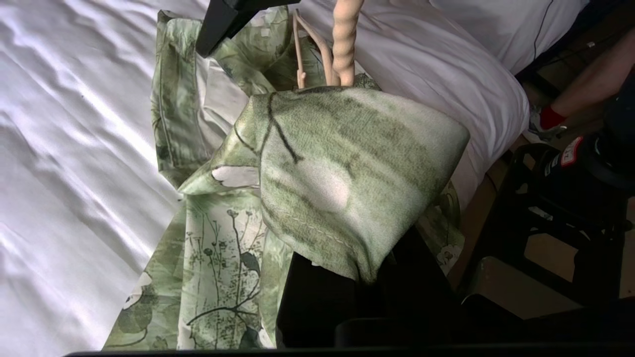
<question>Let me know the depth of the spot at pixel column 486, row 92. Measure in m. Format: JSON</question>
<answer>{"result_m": 0.477}</answer>
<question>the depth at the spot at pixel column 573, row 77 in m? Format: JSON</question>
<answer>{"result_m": 1.406}</answer>
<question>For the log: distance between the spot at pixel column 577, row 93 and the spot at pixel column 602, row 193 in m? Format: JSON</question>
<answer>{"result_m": 1.014}</answer>
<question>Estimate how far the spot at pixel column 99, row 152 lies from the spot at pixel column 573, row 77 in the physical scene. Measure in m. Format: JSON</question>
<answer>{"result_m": 1.806}</answer>
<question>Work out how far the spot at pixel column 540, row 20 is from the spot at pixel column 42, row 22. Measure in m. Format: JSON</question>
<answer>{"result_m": 1.104}</answer>
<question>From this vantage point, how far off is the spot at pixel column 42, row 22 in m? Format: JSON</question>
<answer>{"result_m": 0.333}</answer>
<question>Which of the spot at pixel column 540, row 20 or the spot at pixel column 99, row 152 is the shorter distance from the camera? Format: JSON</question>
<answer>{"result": "spot at pixel column 99, row 152"}</answer>
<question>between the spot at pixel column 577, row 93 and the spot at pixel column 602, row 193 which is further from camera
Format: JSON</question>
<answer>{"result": "spot at pixel column 577, row 93"}</answer>
